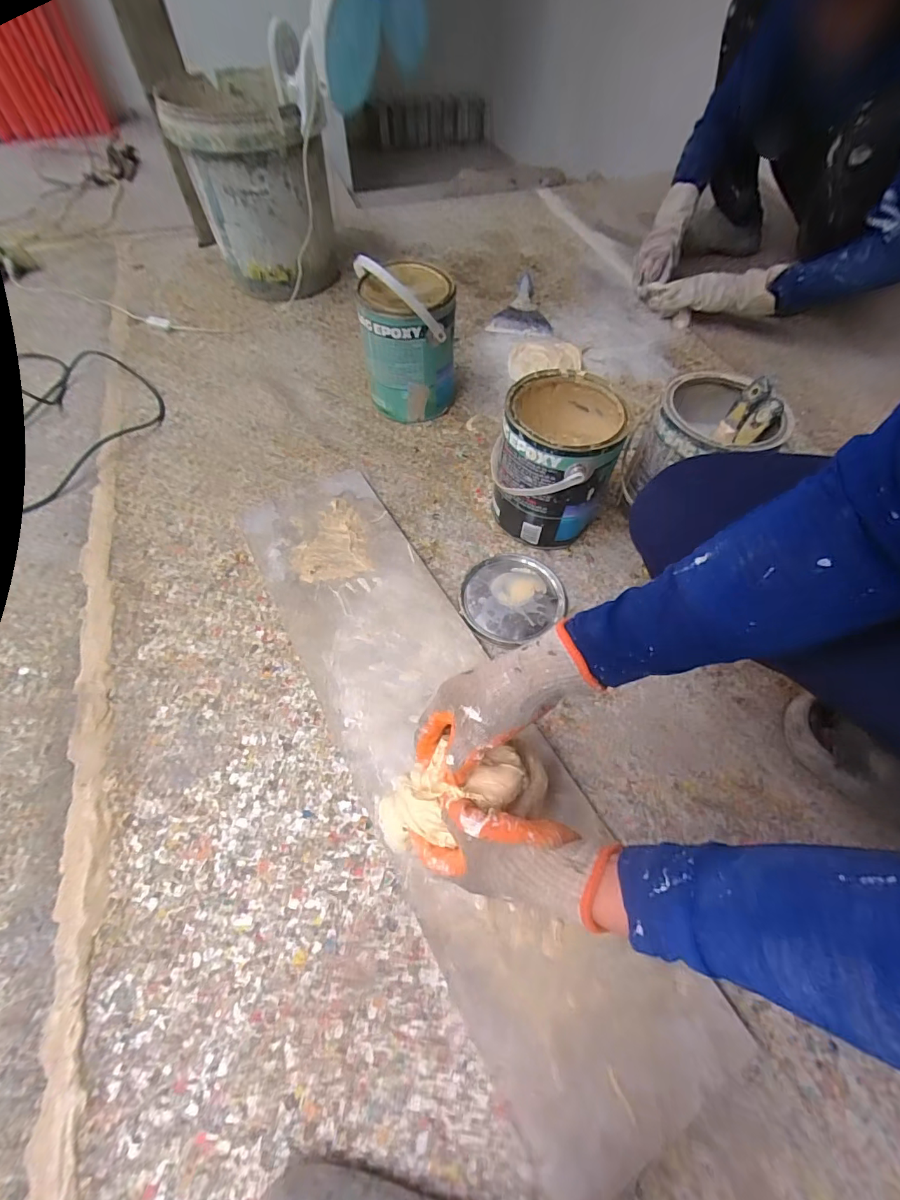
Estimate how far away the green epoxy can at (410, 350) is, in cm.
80.9
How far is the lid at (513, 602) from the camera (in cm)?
66.0
